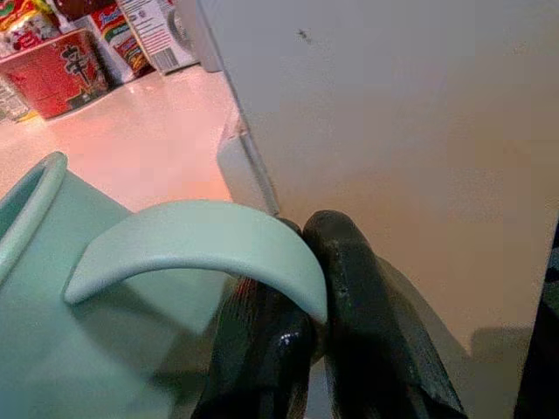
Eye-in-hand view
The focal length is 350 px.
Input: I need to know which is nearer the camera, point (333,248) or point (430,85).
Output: point (333,248)
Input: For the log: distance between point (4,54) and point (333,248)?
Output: It comes to 675mm.
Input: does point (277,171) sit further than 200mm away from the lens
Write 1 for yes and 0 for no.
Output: 0
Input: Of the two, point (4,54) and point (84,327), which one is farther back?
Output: Point (4,54).
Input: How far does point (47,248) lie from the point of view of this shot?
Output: Point (47,248) sits about 66mm away.
